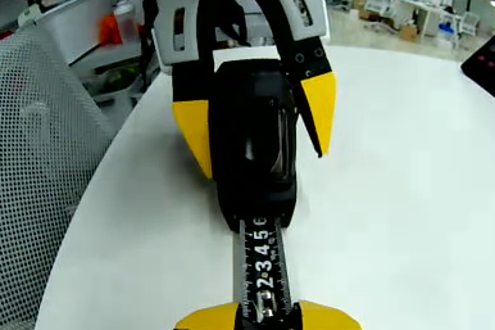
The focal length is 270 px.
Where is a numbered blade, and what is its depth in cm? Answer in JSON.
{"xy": [267, 297], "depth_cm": 11.7}
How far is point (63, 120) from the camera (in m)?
0.208
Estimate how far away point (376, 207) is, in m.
0.179
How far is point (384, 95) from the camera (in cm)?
31.7
